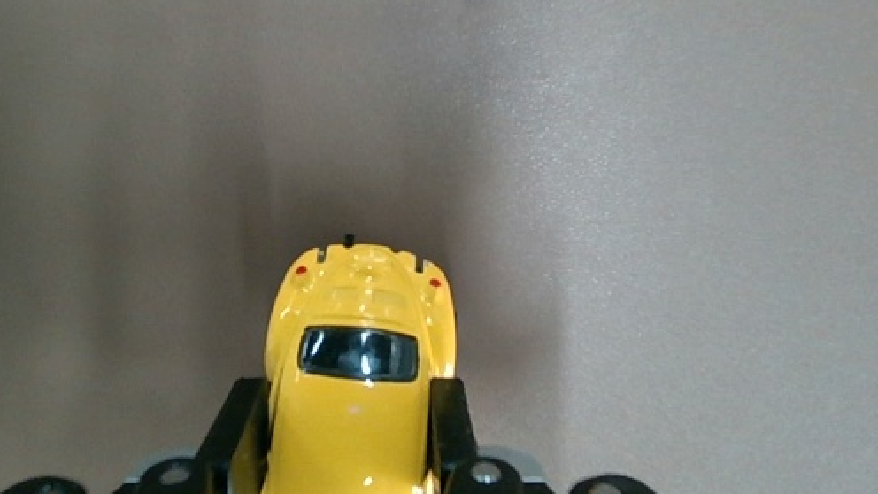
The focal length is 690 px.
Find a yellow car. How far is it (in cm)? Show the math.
Location: (361, 317)
Edges: (269, 404), (426, 418)
Span in pixels = √((426 − 269)² + (418 − 404)²) = 158 px
Real span ≈ 3.3 cm
Distance from the camera = focal length × real span ÷ span in pixels = 690 × 3.3 ÷ 158 = 14.4 cm
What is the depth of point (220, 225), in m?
0.18
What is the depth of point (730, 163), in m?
0.17
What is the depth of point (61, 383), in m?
0.18
